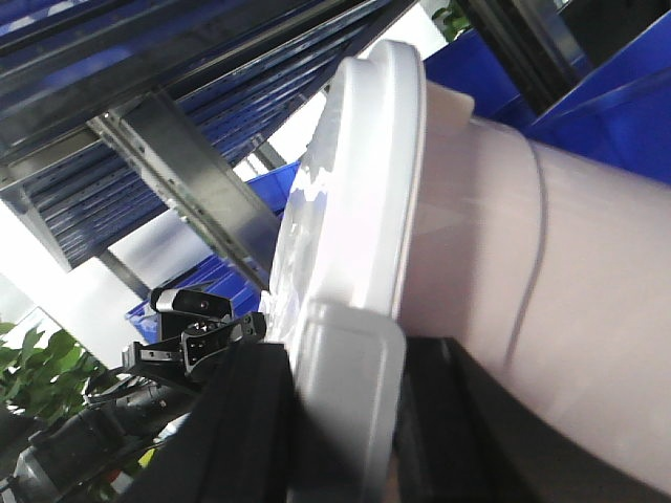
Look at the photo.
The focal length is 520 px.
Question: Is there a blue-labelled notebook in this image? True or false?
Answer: False

Question: Tell me the distance from the viewpoint to the bin at (556, 272). In centimeters, please.
Answer: 12.0

